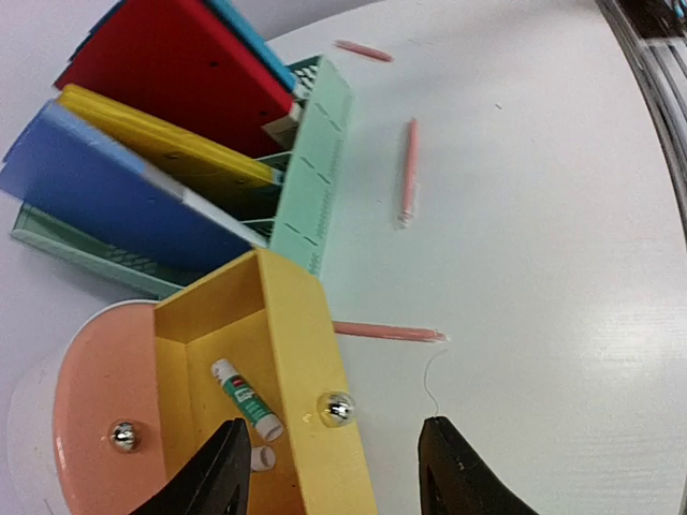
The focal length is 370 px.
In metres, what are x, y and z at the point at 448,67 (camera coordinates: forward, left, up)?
(0.433, -0.154, 0.248)

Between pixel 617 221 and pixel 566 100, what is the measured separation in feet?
0.516

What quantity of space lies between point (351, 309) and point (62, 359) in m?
0.277

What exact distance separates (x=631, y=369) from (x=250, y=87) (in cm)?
45.3

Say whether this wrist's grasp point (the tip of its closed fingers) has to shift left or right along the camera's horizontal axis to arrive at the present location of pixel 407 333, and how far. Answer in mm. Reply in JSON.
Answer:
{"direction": "right", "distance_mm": 71}

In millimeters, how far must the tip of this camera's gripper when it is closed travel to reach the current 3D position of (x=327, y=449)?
115

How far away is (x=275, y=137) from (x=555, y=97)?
34.1 centimetres

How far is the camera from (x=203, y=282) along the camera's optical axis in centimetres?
24.5

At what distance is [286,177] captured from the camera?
370 mm

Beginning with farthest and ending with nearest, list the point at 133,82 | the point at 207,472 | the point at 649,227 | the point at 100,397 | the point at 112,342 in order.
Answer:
1. the point at 133,82
2. the point at 649,227
3. the point at 112,342
4. the point at 100,397
5. the point at 207,472

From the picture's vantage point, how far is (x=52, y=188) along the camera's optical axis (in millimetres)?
263

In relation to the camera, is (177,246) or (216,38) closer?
(216,38)

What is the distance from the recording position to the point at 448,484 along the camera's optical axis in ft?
0.228

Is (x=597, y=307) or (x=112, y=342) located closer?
(x=112, y=342)

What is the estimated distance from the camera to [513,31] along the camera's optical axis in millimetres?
400

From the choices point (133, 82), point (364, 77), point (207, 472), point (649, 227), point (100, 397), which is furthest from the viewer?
point (364, 77)

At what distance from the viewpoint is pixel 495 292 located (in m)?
0.313

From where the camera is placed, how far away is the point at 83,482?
5.79 inches

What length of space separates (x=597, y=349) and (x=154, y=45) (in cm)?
49.1

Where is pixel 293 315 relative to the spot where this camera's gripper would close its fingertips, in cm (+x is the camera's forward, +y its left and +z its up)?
(13.2, 2.4, 1.2)

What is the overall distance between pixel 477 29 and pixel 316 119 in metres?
0.281

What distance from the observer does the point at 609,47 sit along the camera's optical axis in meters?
0.321

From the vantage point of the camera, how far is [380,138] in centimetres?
44.3

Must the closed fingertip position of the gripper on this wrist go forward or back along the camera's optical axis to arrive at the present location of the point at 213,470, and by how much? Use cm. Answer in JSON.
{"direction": "back", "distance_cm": 2.7}

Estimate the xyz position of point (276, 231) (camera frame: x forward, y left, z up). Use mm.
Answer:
(353, 55, 20)

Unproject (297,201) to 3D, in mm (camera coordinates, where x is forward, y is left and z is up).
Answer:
(384, 37, 53)

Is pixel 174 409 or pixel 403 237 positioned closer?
pixel 174 409
